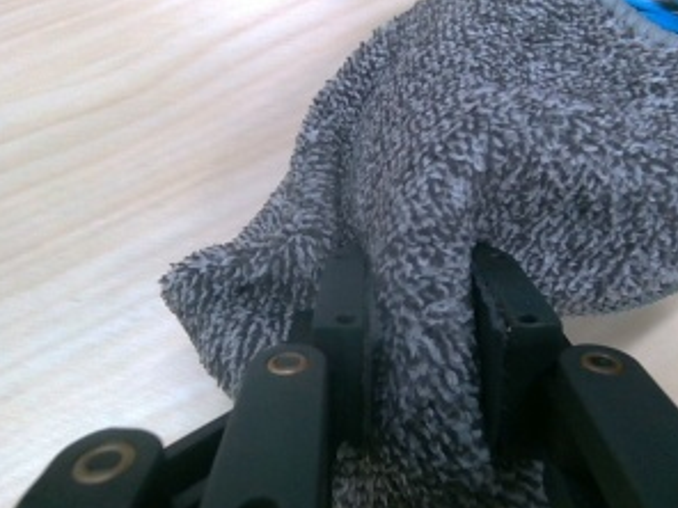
Is the spot at (x=342, y=371) more remote from the camera than the spot at (x=628, y=332)? Answer in JSON.
=> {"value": false}
Based on this photo, what's the distance between the spot at (x=569, y=232) and the spot at (x=8, y=124) in m? Answer in JSON.
=> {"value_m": 0.17}
The spot at (x=8, y=124) and the spot at (x=569, y=232): which is further from the camera? Answer in JSON.
=> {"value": "spot at (x=8, y=124)"}
